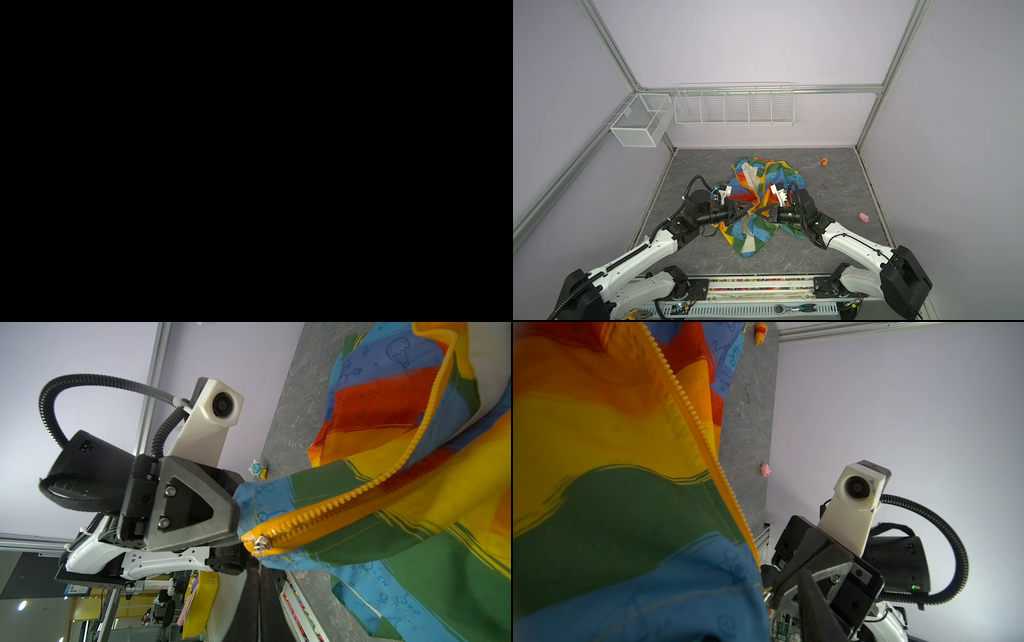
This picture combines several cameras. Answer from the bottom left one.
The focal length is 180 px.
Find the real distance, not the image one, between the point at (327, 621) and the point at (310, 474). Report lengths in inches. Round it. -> approx. 3 inches
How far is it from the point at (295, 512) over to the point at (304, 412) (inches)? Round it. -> approx. 16 inches
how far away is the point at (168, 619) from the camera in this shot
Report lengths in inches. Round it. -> approx. 3 inches
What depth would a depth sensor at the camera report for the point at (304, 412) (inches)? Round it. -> approx. 18 inches
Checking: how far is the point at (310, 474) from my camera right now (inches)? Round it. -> approx. 5 inches
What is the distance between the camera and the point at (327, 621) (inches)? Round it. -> approx. 3 inches
